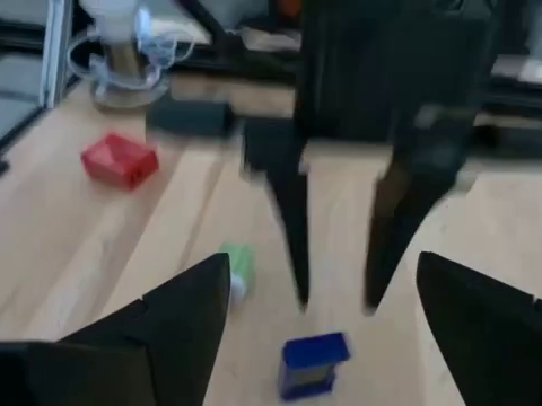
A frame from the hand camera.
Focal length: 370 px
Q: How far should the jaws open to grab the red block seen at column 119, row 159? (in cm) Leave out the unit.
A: 6.5
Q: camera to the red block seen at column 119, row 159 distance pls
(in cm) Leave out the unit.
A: 34.7
